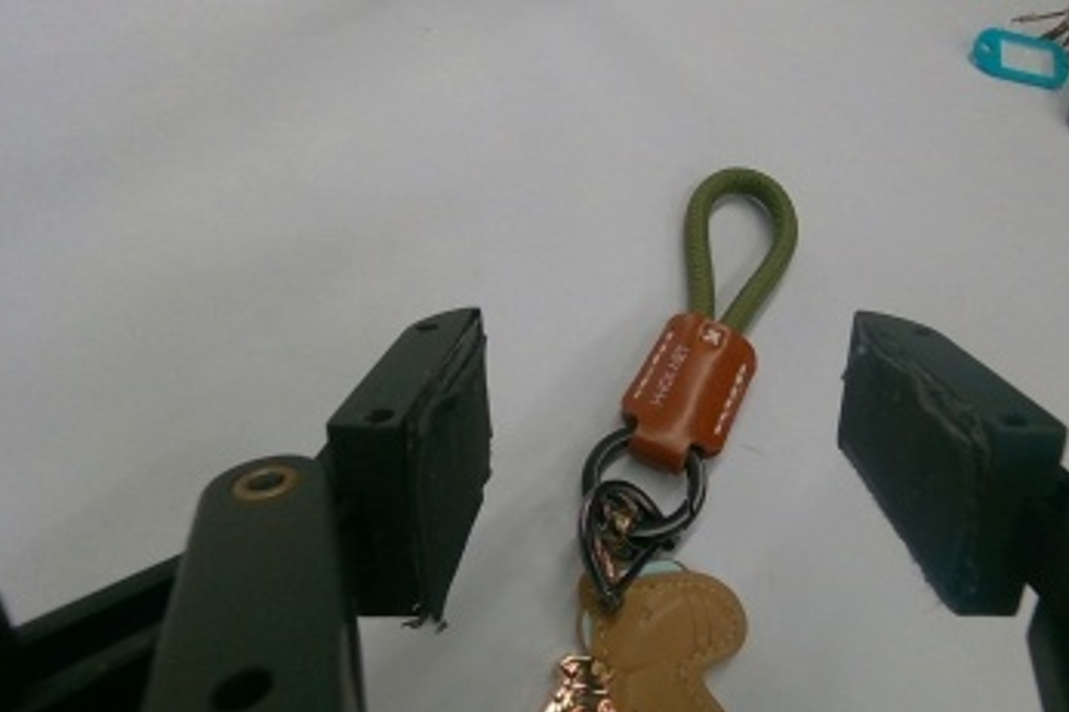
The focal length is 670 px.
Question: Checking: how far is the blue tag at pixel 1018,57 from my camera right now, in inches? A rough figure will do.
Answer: I'd estimate 11in.

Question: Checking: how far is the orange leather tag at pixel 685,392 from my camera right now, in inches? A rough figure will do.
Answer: I'd estimate 6in.

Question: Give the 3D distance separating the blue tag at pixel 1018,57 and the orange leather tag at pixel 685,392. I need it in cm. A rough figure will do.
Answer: About 24cm.

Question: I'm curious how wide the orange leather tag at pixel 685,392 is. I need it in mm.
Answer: Somewhere near 25mm.

